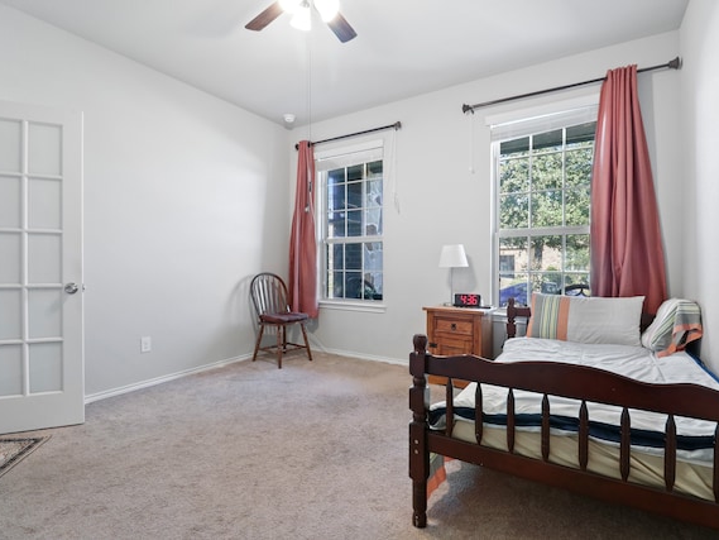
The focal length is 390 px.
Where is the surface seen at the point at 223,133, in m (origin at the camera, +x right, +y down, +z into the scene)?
(-1.37, -1.37, 3.84)

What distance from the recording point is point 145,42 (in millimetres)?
2839

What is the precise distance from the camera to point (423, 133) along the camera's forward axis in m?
3.78

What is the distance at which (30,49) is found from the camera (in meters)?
2.52

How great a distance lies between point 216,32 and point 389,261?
2445 millimetres

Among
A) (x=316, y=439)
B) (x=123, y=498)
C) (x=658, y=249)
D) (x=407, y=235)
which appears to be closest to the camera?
(x=123, y=498)

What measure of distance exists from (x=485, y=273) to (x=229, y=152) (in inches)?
109

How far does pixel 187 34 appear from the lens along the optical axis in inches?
108

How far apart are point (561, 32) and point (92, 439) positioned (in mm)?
4041

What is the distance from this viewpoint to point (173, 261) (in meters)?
3.42

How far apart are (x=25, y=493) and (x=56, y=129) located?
2.07 meters

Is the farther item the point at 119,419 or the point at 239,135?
the point at 239,135

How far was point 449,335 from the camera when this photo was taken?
10.6ft

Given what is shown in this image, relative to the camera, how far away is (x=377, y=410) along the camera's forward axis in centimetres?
271

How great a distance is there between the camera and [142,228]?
3.17m

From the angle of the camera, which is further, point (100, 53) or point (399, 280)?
point (399, 280)

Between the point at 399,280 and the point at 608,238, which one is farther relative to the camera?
the point at 399,280

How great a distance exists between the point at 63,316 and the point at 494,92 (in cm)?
372

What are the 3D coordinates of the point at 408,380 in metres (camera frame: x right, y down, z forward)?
(0.42, 0.95, 3.38)

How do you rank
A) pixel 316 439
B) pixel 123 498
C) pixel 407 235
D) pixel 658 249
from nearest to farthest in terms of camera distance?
pixel 123 498, pixel 316 439, pixel 658 249, pixel 407 235

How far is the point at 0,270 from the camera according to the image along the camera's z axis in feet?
7.42

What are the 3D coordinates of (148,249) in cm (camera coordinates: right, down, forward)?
(-179, -17, 322)

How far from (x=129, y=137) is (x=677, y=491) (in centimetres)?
379
